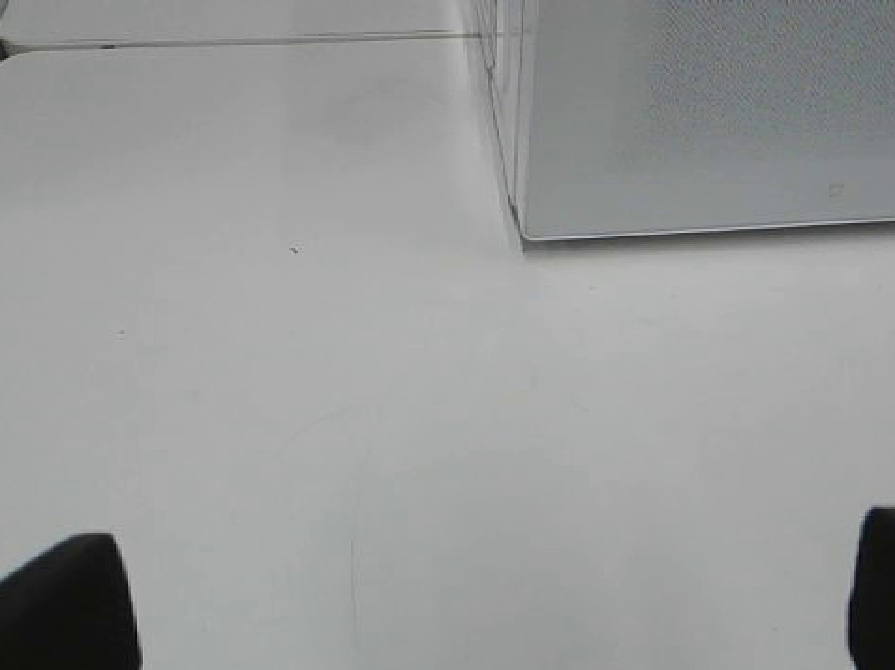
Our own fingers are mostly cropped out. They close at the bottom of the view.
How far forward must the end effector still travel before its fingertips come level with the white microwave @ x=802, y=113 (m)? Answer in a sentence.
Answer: Moving straight along its axis, the tool tip reaches the level of the white microwave @ x=802, y=113 after 0.398m.
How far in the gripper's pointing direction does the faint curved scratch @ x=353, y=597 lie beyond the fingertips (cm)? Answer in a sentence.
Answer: Counting only the direction the gripper points, the faint curved scratch @ x=353, y=597 is ahead of the jaw tips by 24.3cm.
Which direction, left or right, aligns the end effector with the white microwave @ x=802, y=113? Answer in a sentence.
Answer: For alignment with the white microwave @ x=802, y=113, the direction of travel is right.
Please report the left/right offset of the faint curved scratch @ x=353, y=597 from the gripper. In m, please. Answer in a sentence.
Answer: The horizontal offset in the image from the tool tip to the faint curved scratch @ x=353, y=597 is 0.058m left.
